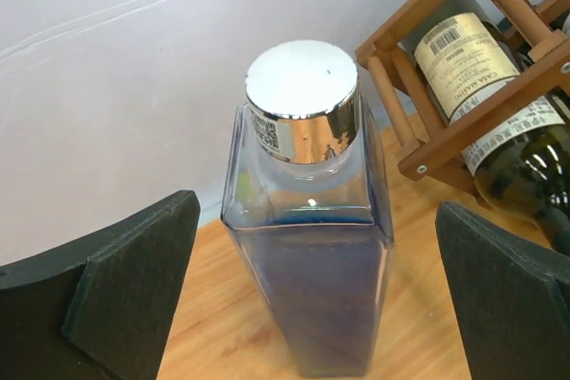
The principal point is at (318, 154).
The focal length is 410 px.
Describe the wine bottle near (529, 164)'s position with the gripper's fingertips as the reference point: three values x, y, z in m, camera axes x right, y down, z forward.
(0.134, -0.012, 0.110)

